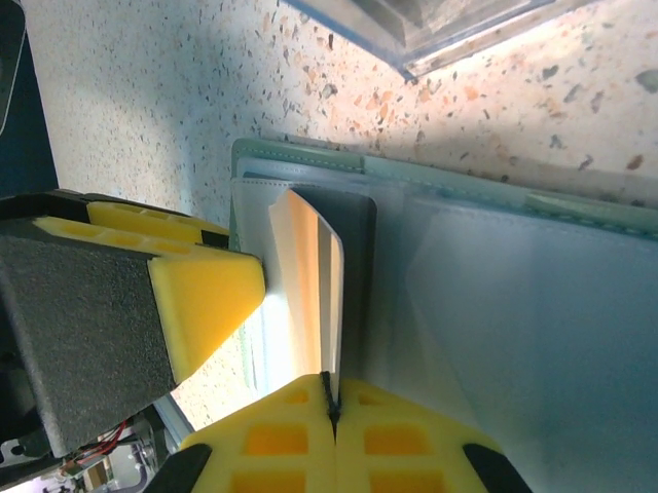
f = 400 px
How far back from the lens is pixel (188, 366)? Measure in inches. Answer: Depth: 4.3 in.
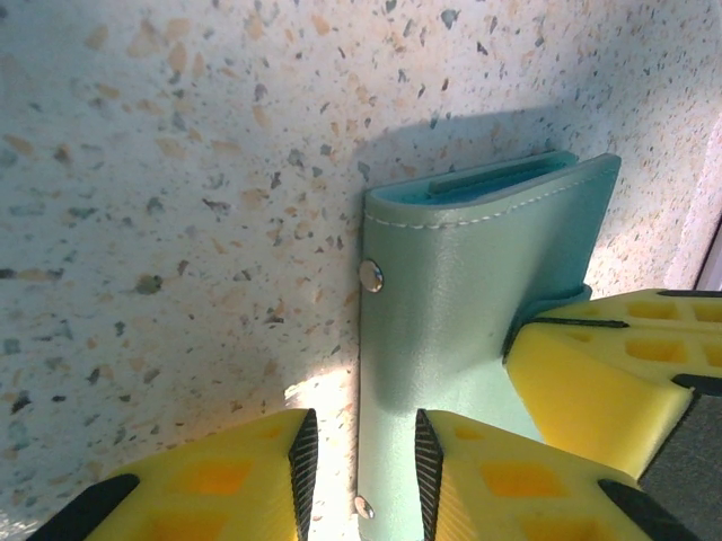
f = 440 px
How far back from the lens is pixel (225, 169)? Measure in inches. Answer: Depth: 2.6 in.
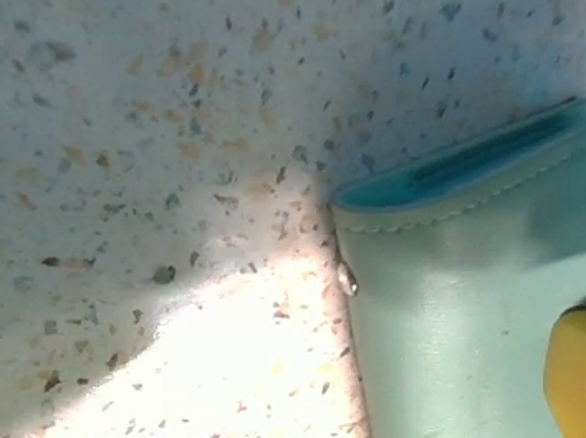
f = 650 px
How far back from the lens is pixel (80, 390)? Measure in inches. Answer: Depth: 4.1 in.
